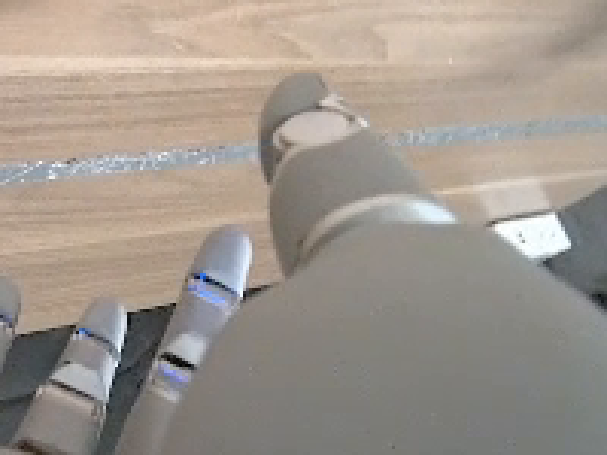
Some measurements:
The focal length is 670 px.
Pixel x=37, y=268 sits 45.9cm from the camera.
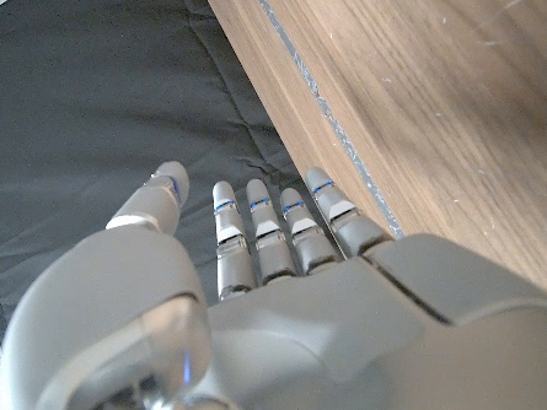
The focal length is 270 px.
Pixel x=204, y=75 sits 60.9cm from the camera.
